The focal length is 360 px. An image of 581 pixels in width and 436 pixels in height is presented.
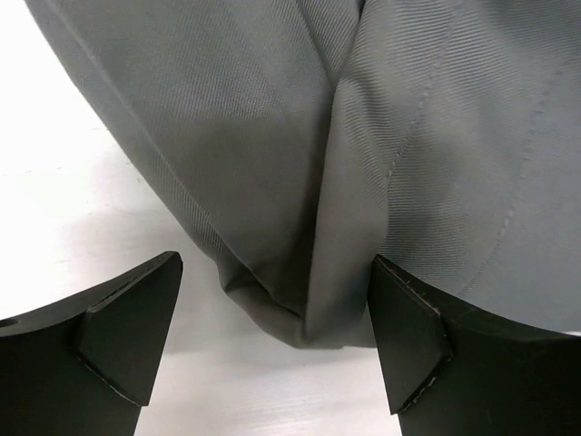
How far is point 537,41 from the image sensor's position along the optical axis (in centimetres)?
12.1

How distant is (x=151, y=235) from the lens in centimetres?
16.0

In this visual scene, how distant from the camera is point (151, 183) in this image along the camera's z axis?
0.461 ft

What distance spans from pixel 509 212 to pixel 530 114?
3.9 centimetres

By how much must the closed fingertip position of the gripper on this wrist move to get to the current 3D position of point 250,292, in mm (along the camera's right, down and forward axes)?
(-10, 15, 11)

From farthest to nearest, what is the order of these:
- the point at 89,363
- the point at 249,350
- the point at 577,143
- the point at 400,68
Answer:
the point at 249,350 → the point at 577,143 → the point at 400,68 → the point at 89,363

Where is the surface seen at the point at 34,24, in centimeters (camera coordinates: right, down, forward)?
(-8.7, -6.9, 12.3)

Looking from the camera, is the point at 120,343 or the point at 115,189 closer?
the point at 120,343

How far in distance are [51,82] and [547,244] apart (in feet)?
0.703

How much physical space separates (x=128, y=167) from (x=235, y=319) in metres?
0.090

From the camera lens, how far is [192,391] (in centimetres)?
20.1

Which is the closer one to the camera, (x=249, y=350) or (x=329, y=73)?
(x=329, y=73)

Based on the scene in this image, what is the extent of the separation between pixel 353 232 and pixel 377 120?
0.040 metres

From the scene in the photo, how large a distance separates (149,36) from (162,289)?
0.086 m

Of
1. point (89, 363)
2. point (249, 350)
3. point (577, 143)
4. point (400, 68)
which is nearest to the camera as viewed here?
point (89, 363)

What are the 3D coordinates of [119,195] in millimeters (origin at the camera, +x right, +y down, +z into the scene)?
(-70, -11, 151)

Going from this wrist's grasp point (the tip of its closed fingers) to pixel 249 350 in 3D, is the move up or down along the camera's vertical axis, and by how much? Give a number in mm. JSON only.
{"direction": "down", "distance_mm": 52}

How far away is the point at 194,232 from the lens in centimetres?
14.5

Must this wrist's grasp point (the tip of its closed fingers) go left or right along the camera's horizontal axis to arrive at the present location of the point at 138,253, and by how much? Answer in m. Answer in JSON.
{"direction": "left", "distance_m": 0.061}

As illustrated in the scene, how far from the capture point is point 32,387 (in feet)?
0.211

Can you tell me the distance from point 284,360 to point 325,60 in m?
0.151

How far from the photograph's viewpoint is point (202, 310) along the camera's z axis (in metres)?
0.178

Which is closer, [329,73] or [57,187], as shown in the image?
[329,73]

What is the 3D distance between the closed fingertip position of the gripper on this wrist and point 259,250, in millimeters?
7

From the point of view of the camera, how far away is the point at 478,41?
0.117 m

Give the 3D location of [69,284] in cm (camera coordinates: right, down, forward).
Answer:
(-10.1, 3.0, 16.7)

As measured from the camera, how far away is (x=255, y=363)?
0.195 meters
